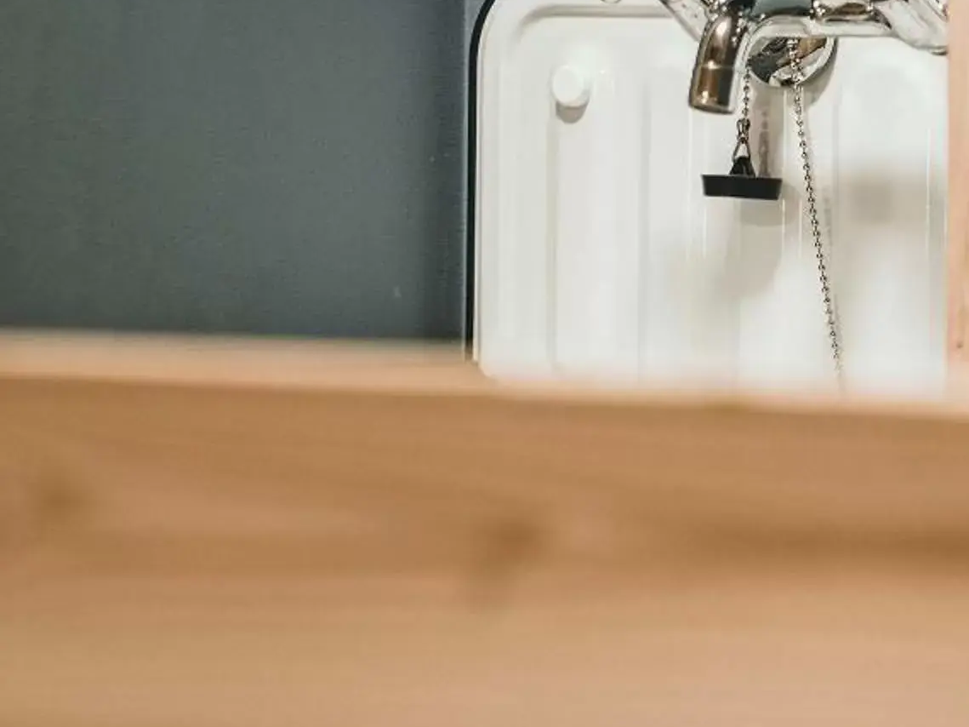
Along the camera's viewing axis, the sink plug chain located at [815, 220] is 2.1 metres out.
